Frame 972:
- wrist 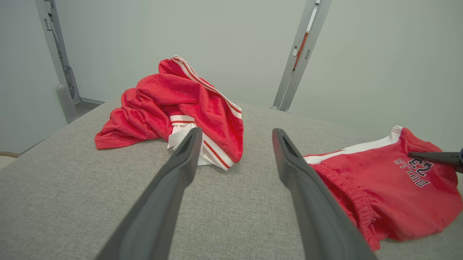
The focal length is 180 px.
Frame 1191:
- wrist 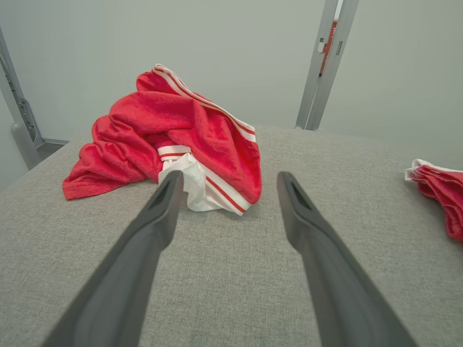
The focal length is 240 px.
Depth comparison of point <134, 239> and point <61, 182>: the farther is point <61, 182>.
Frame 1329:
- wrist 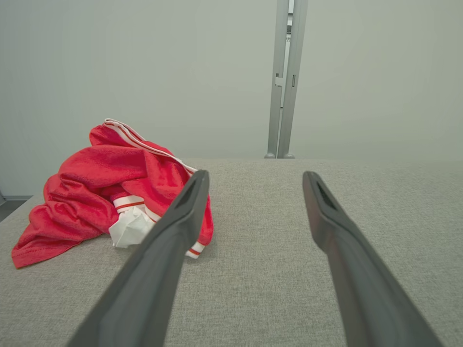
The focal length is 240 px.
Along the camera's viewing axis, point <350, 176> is 411 millimetres out.
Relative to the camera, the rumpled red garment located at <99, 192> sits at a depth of 303 millimetres.
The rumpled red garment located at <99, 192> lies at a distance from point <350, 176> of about 394 millimetres.
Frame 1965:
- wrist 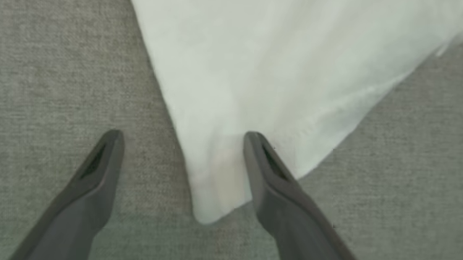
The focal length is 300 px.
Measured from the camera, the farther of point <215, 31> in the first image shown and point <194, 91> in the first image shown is point <215, 31> in the first image shown.
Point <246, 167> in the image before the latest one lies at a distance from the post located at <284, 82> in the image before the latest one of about 394 millimetres.
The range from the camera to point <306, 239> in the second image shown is 79 millimetres.
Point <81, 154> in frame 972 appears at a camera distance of 247 millimetres.
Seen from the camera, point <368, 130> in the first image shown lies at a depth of 802 millimetres.
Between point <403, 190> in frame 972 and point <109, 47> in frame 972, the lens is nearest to point <403, 190> in frame 972.
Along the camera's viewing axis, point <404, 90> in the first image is 691 millimetres out.
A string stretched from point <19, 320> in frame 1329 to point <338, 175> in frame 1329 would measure 449 millimetres.
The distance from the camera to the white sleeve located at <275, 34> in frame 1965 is 117 millimetres.
